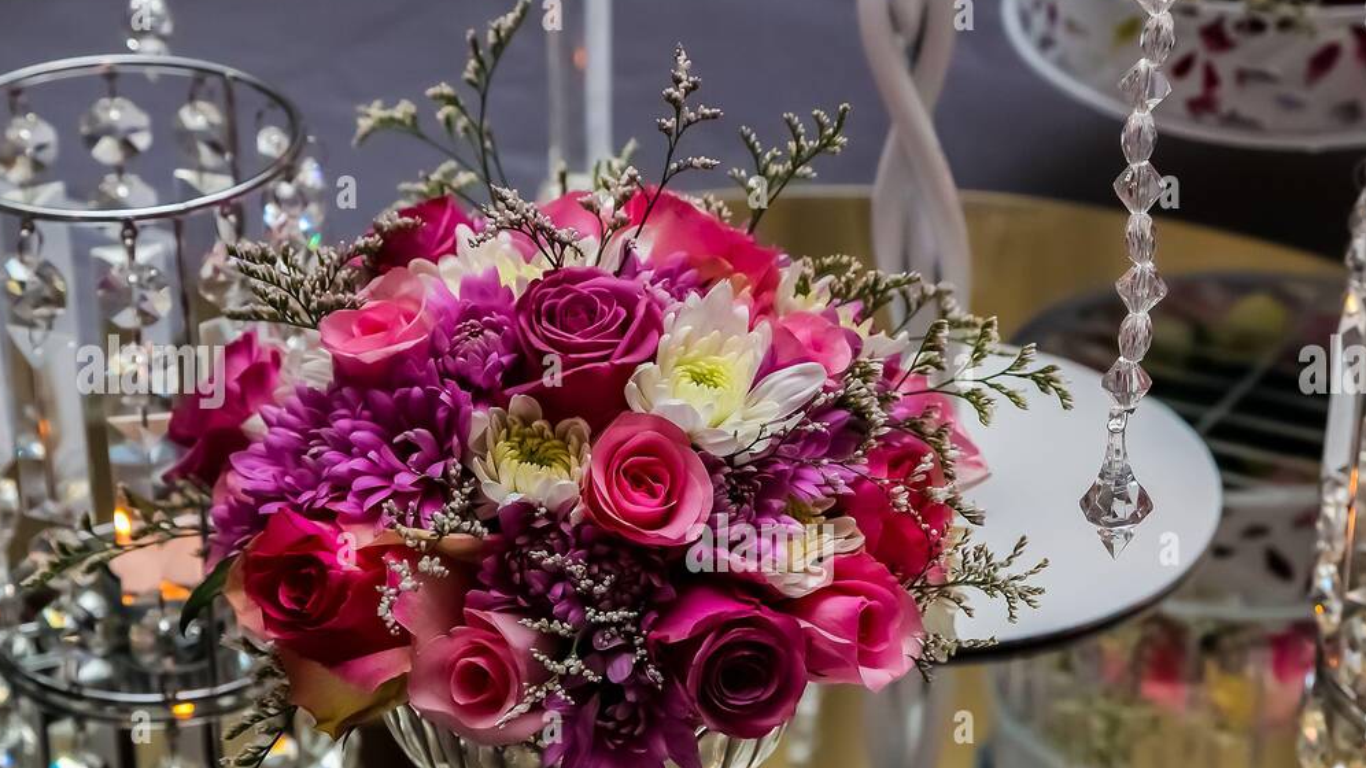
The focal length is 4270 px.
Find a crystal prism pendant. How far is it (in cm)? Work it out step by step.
Location: (1115, 505)
Edge pixels: (1115, 558), (1117, 461)
Span in the image = sqrt((1117 - 1115)**2 + (558 - 461)**2) = 97 px
True span ~ 2.7 cm
Distance = focal length * true span / span in the image = 4270 * 2.7 / 97 = 118.9 cm
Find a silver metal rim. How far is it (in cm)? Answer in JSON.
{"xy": [99, 70], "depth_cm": 147.5}
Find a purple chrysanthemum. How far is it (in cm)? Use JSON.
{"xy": [604, 645], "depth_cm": 116.9}
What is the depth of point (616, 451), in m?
1.17
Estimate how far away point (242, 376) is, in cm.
130.8
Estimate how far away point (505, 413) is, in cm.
119.0
